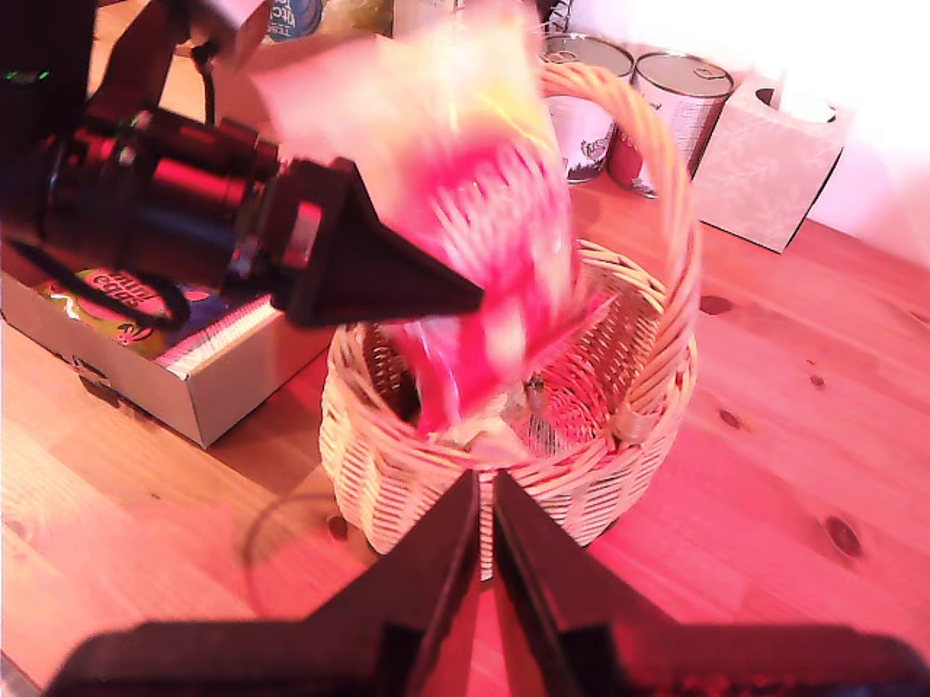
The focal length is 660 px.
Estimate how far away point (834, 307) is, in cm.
62.0
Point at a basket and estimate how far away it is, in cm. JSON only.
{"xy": [382, 463], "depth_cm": 31.7}
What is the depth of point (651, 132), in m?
0.255
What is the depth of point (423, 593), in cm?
8.5
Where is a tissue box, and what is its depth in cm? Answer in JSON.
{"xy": [770, 160], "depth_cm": 62.1}
